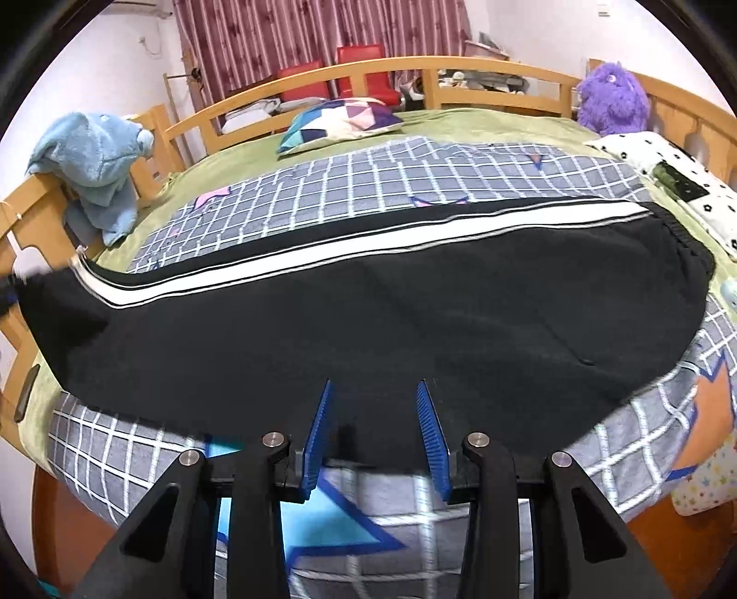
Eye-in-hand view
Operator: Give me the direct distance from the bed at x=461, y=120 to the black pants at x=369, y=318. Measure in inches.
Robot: 34.3
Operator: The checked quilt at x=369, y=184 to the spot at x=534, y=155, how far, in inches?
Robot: 12.6
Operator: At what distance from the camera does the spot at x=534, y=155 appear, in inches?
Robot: 16.0
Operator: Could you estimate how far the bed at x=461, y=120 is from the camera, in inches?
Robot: 29.2
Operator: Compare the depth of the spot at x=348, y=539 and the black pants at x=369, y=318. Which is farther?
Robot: black pants at x=369, y=318
